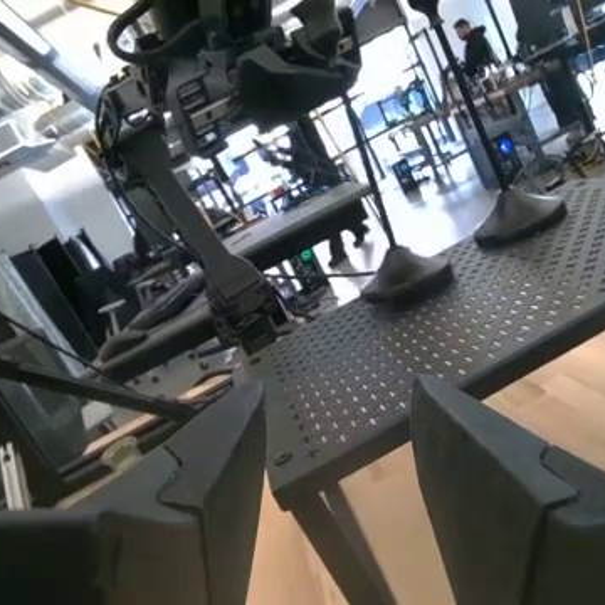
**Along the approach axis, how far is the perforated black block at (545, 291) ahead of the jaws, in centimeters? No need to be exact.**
18 centimeters.

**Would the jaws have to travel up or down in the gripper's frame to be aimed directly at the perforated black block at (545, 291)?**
Down.

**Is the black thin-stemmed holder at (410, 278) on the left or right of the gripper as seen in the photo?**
Right.

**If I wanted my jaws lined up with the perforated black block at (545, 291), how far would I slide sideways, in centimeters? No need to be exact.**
12 centimeters right.

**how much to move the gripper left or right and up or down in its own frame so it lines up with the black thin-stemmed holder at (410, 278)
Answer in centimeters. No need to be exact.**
7 centimeters right, 6 centimeters down.

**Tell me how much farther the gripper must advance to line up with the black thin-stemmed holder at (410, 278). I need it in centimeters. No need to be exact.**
27 centimeters.

